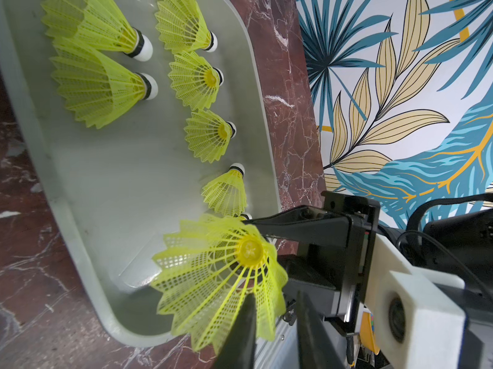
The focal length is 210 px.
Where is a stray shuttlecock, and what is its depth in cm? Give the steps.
Position in the image: (197, 80)
Edge pixels: (181, 98), (206, 60)
Size in the image = √((206 - 181)² + (98 - 60)²) = 45 px
Actual size ≈ 6.0 cm
Distance = focal length × actual size / size in the image = 210 × 6.0 / 45 = 28.0 cm
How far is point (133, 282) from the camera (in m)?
0.223
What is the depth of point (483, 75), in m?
0.475
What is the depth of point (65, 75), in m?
0.186
